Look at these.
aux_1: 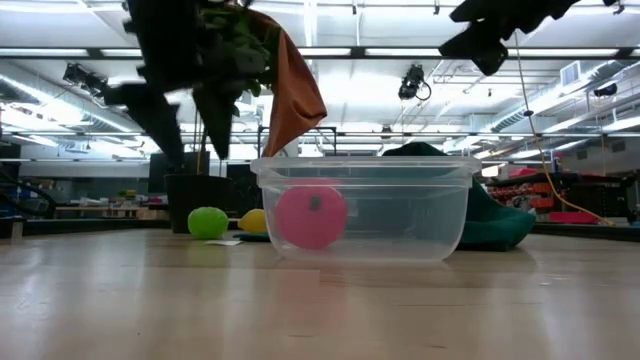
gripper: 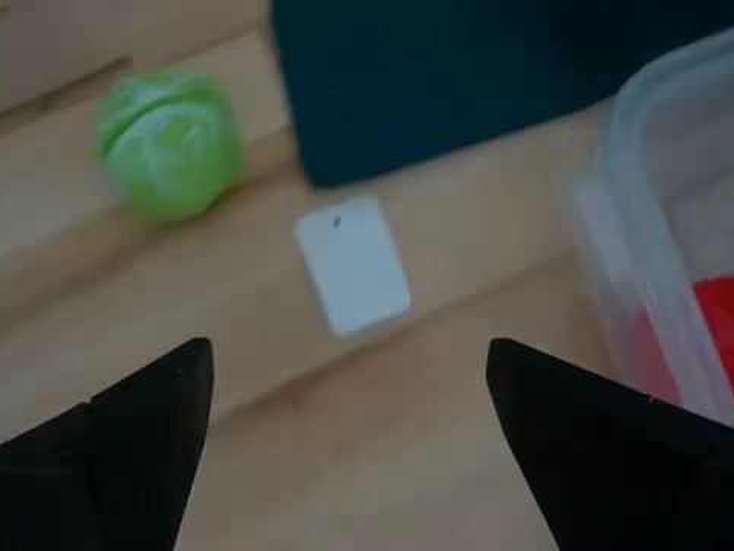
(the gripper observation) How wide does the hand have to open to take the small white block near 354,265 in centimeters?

To fit around the small white block near 354,265, the fingers should spread 3.7 centimeters.

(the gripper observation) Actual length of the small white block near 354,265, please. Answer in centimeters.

The real-world length of the small white block near 354,265 comes to approximately 5.3 centimeters.

